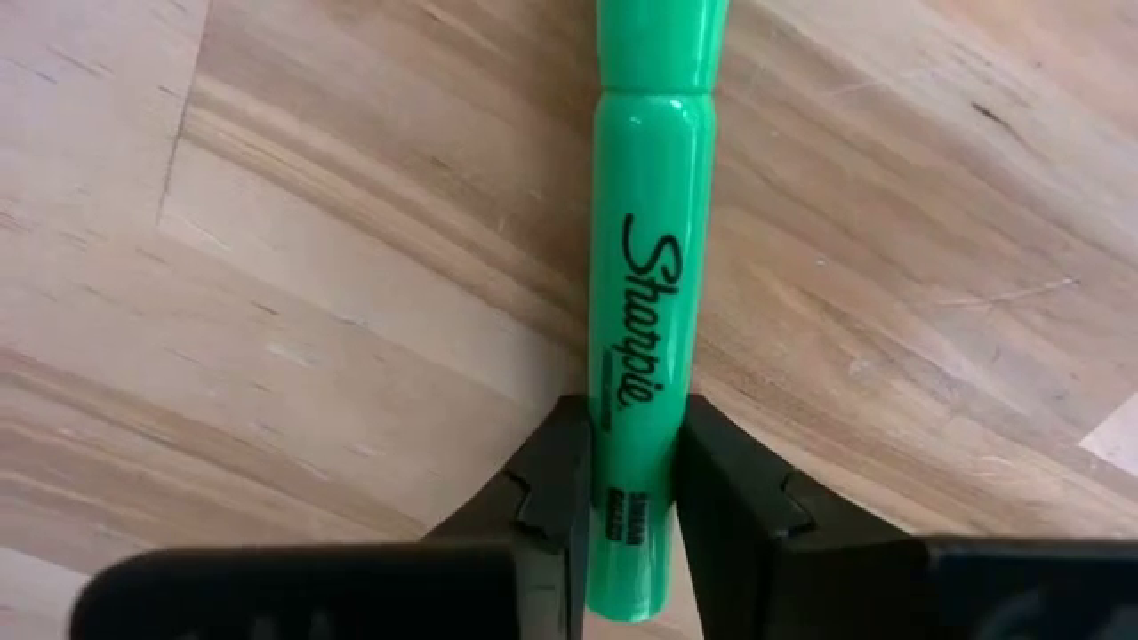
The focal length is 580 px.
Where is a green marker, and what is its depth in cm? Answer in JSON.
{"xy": [658, 34], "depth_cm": 6.7}
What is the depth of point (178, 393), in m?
0.10
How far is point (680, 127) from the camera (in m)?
0.07
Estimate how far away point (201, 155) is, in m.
0.08
